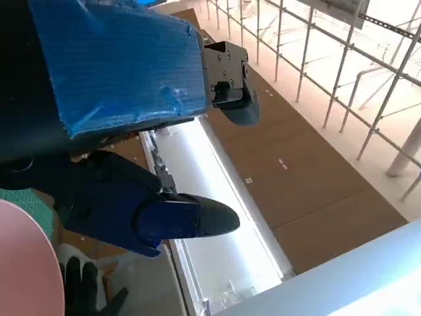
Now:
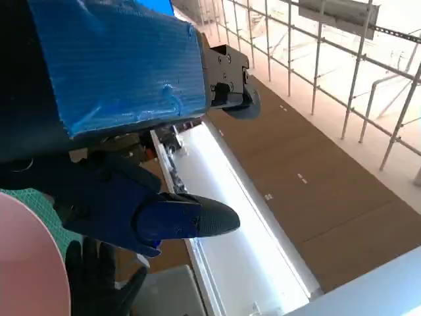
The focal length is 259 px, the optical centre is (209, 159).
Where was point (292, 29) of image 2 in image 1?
[283, 12]
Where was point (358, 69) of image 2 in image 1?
[345, 58]
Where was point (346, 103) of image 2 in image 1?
[330, 92]
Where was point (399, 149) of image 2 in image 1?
[377, 141]
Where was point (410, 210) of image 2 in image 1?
[381, 199]
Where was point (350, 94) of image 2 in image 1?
[335, 83]
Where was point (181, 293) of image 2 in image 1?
[157, 271]
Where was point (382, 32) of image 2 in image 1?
[371, 22]
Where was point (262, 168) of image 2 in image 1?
[244, 152]
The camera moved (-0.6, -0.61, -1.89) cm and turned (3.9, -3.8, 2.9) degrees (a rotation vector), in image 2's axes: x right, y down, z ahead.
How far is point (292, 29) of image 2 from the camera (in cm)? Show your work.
Match in image 1: (283, 12)
Lens distortion: small
With the camera's turn undone = (283, 12) rotated by (-3.9, 3.8, -2.9) degrees = (292, 28)
Shift in y = 28 − 29 = -1 px, too small to triangulate
Estimated depth ≈ 325.0 cm
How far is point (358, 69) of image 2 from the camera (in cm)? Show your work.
Match in image 1: (345, 58)
Lens distortion: small
With the camera's turn undone = (345, 58) rotated by (-3.9, 3.8, -2.9) degrees = (359, 67)
Shift in y = 67 − 69 = -2 px, too small to triangulate
Estimated depth ≈ 259.6 cm
